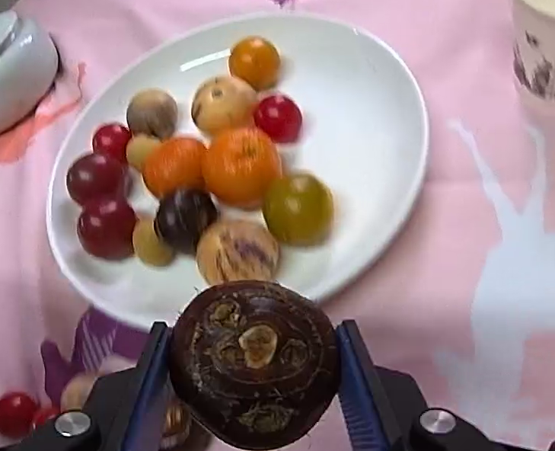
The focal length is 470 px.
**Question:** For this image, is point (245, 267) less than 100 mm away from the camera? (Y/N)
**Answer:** N

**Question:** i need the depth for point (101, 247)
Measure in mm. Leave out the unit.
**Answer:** 272

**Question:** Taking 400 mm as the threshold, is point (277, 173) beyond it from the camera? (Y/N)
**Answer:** N

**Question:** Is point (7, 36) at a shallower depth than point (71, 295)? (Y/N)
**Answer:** N

